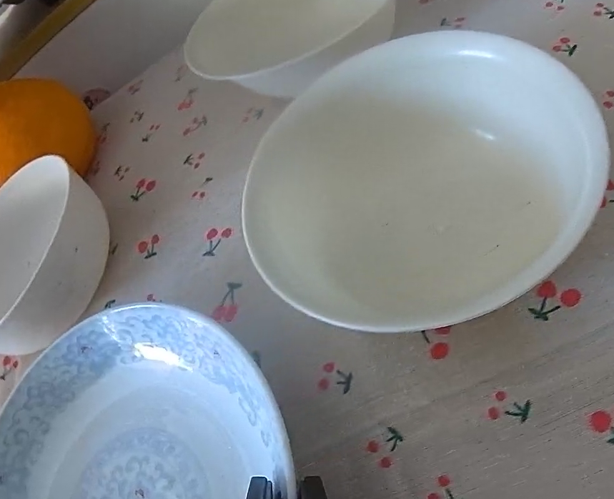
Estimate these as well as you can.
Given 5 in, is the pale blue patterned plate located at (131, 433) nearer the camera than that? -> No
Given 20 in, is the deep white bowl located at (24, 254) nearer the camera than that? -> Yes
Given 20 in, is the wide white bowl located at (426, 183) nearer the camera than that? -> Yes
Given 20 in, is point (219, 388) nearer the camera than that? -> Yes
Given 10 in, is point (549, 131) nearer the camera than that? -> Yes
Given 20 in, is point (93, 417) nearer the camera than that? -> Yes
